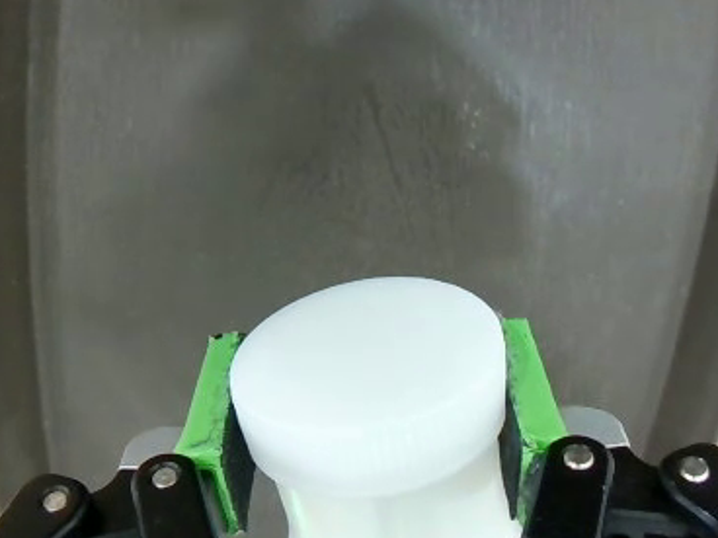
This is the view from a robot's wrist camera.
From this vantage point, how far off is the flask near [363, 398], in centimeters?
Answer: It's about 12.2 cm away.
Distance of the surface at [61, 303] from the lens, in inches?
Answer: About 9.9 in.
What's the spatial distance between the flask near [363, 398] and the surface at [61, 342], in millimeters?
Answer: That's roughly 177 mm.
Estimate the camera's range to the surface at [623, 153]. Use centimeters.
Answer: About 23.2 cm from the camera.
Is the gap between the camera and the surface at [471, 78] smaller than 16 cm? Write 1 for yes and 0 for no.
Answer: 0
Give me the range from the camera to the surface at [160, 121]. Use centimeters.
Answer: Somewhere near 22.8 cm.
